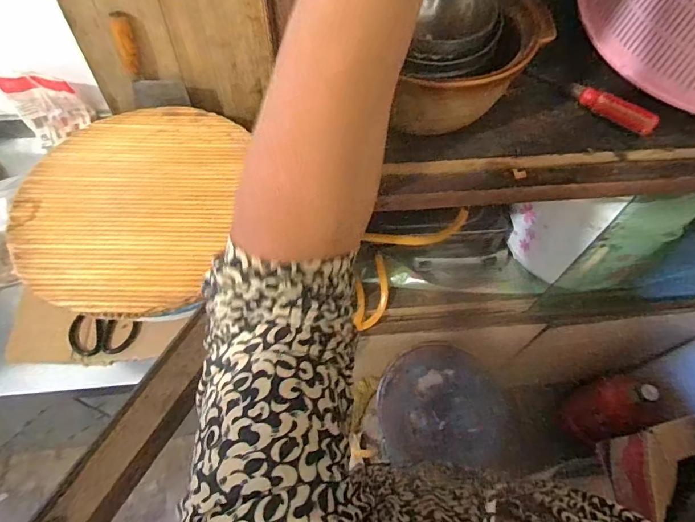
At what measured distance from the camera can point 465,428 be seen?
32.80 inches

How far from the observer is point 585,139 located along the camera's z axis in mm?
527

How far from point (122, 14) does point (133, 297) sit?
48.1 centimetres

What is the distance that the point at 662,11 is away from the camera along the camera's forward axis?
479 millimetres

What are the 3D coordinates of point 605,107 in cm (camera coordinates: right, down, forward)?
(30.4, -18.0, 52.3)

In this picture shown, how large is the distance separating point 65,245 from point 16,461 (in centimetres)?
117.1

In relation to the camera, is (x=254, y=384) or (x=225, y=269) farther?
(x=225, y=269)

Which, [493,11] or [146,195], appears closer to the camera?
[493,11]

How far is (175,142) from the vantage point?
83.9 centimetres

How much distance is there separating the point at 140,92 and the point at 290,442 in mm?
866

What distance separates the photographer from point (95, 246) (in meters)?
0.73

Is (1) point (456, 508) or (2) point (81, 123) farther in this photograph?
(2) point (81, 123)

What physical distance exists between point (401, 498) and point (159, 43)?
867mm

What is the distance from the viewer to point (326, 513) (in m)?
0.19

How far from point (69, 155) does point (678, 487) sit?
123.7cm

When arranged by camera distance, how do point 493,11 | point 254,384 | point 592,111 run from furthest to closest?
point 592,111
point 493,11
point 254,384

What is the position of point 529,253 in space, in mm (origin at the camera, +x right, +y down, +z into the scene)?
(345, -13, 844)

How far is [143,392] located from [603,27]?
2.065 feet

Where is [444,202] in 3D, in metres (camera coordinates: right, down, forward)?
(0.110, -0.067, 0.508)

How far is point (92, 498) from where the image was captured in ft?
0.98

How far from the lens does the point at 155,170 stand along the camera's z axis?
32.03 inches

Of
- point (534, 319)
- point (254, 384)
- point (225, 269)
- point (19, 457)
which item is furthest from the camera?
point (19, 457)

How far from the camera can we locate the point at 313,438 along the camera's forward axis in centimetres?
20.7
